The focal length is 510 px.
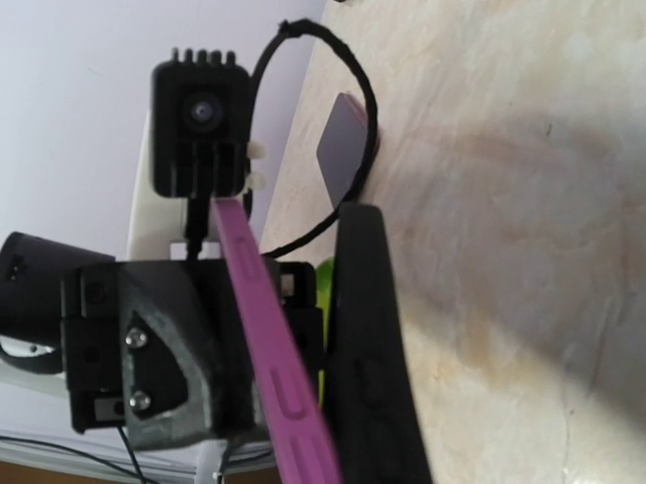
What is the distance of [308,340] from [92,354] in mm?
87

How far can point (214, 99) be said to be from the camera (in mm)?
176

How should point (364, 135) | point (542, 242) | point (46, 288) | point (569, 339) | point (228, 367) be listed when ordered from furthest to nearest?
point (364, 135)
point (46, 288)
point (542, 242)
point (569, 339)
point (228, 367)

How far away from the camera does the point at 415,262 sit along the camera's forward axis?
29.2 cm

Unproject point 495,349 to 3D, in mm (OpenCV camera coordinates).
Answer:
(74, 45, 207)

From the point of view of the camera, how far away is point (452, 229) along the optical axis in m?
0.261

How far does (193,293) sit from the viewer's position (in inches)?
5.94

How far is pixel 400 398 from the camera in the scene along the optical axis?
0.244 ft

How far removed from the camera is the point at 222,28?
724 millimetres

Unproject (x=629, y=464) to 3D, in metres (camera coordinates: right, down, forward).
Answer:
(0.093, 0.066, 0.132)

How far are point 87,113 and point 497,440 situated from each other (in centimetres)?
70.0

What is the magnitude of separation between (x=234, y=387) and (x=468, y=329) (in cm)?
14.5

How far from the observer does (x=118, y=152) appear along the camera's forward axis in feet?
2.354

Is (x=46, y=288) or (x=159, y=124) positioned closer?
(x=159, y=124)

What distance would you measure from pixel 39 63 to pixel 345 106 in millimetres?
490

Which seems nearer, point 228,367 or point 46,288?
point 228,367

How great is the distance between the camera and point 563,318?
6.85 inches

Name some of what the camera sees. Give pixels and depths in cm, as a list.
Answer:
- phone [344,149]: 43.1 cm
